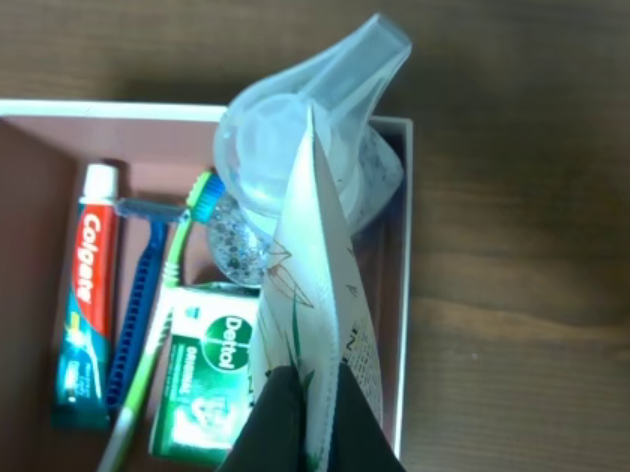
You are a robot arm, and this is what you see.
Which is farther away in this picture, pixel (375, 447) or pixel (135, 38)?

Pixel (135, 38)

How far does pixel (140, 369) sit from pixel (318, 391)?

21.8 centimeters

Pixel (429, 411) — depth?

26.7 centimeters

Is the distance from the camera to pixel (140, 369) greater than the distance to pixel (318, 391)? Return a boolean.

True

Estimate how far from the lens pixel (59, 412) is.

26.4 centimeters

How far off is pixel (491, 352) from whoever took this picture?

26.9 centimeters

